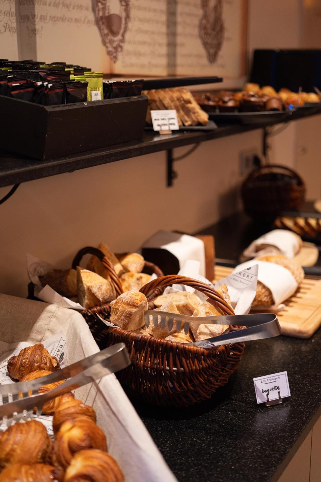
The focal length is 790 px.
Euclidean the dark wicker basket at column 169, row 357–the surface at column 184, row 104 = 0.8 m
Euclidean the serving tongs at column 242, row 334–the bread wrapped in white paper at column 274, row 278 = 0.5 m
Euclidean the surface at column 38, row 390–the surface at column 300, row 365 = 0.7 m
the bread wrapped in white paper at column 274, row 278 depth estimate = 2.0 m
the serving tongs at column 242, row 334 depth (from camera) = 1.5 m
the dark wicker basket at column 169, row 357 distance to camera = 1.5 m
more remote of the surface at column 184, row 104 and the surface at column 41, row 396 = The surface at column 184, row 104
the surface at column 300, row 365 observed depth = 1.8 m
